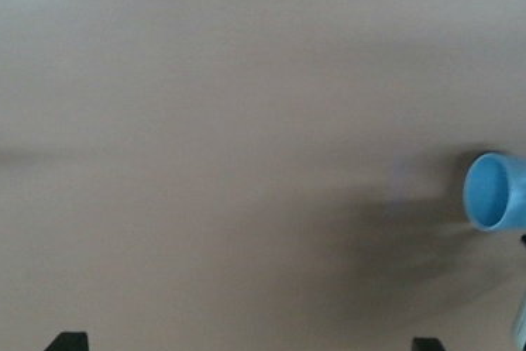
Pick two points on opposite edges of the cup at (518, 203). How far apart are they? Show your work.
True size: about 7.1 cm
Edges: (518, 157), (518, 229)
Size in pixels = 229 - 157 = 72 px
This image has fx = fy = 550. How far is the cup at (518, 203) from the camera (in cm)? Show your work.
Distance = focal length * true size / size in pixels = 550 * 7.1 / 72 = 54.2 cm
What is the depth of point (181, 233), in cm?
56.8
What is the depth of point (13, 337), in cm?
57.4
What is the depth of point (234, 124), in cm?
54.5
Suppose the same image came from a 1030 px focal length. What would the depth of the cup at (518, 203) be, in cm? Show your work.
Distance = focal length * true size / size in pixels = 1030 * 7.1 / 72 = 101.6 cm
